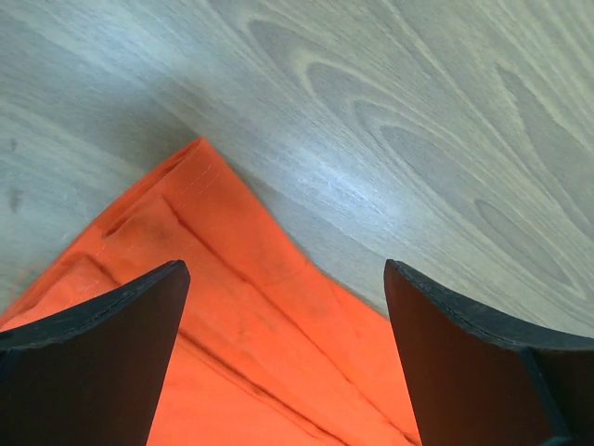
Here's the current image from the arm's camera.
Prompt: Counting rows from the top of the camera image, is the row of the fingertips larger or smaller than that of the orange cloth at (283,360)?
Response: The row number is smaller for the fingertips.

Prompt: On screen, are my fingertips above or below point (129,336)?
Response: The fingertips appear above point (129,336) in the image.

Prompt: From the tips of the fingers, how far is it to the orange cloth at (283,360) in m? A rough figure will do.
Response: 0.12 meters in a straight line.

